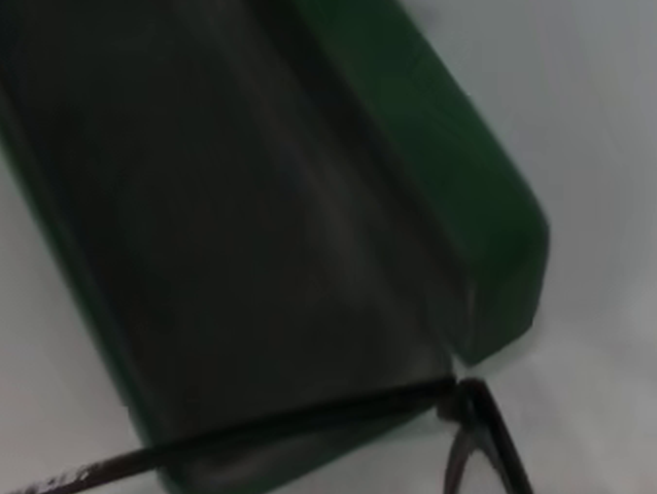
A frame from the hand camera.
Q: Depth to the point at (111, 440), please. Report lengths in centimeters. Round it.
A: Its depth is about 25 centimeters.
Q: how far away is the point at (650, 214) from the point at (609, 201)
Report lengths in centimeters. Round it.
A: Approximately 1 centimeter.
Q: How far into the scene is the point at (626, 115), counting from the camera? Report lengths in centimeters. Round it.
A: 29 centimeters, roughly.
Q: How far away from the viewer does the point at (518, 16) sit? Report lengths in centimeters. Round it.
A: Looks like 30 centimeters.
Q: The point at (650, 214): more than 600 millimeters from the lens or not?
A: no
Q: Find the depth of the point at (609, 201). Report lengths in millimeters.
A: About 281 millimeters from the camera.
